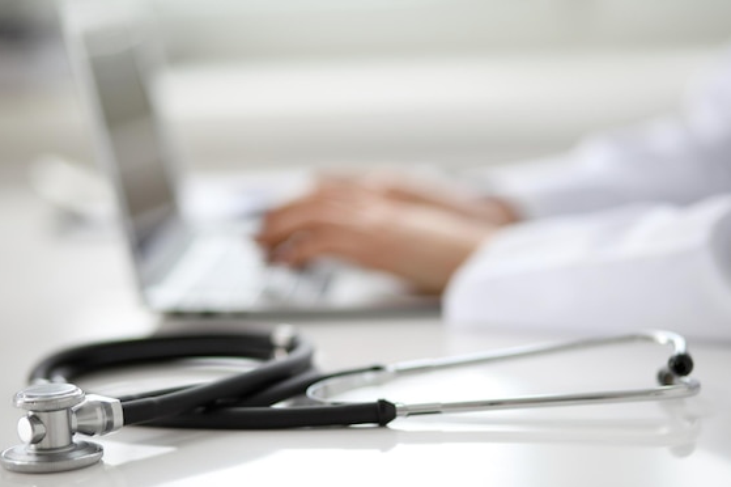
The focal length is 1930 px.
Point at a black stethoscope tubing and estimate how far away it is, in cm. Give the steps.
Position in the image: (220, 393)
Edge pixels: (34, 367), (392, 403)
Apparent size = sqrt((392 - 34)**2 + (403 - 367)**2) = 360 px
Physical size ~ 16.4 cm
Depth = focal length * physical size / apparent size = 1930 * 16.4 / 360 = 87.9 cm
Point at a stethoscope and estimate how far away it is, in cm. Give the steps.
Position in the image: (266, 388)
Edge pixels: (15, 403), (689, 361)
Apparent size = sqrt((689 - 15)**2 + (403 - 361)**2) = 675 px
Physical size ~ 30.3 cm
Depth = focal length * physical size / apparent size = 1930 * 30.3 / 675 = 86.6 cm
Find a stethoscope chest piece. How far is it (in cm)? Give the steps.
Position in the image: (49, 432)
Edge pixels: (45, 471), (54, 382)
Apparent size = sqrt((54 - 45)**2 + (471 - 382)**2) = 89 px
Physical size ~ 3.8 cm
Depth = focal length * physical size / apparent size = 1930 * 3.8 / 89 = 82.4 cm
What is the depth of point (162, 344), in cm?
99.7
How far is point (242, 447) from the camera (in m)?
0.85
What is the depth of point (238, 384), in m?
0.86
